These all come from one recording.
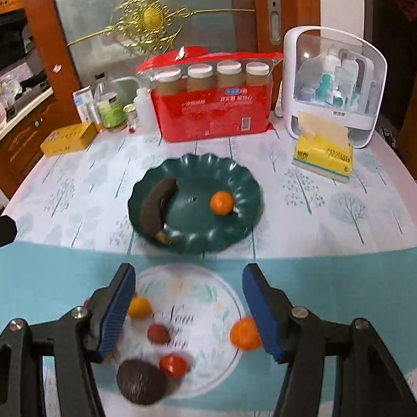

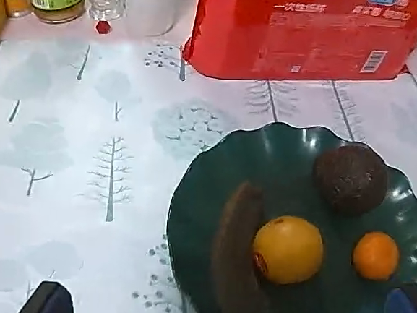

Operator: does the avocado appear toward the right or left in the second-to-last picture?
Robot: left
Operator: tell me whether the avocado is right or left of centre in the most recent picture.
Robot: right
